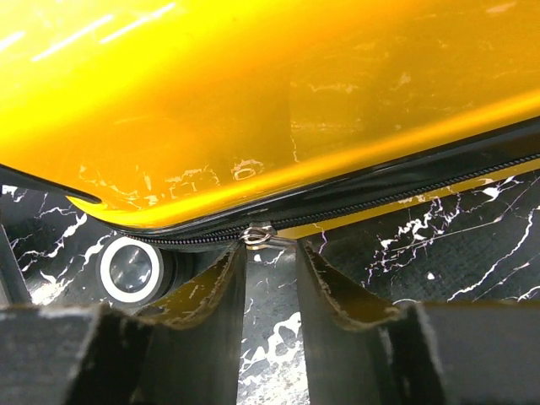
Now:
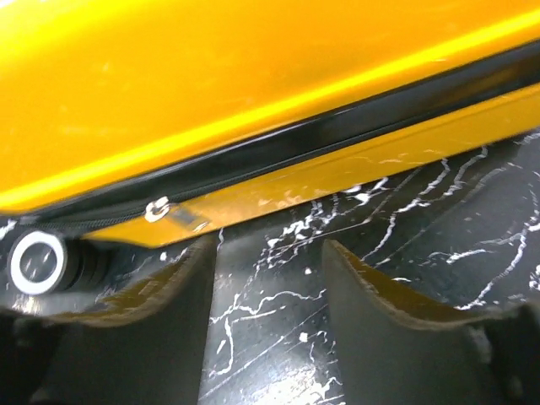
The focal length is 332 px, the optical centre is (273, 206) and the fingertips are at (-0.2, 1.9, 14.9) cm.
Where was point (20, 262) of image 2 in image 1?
[110, 273]
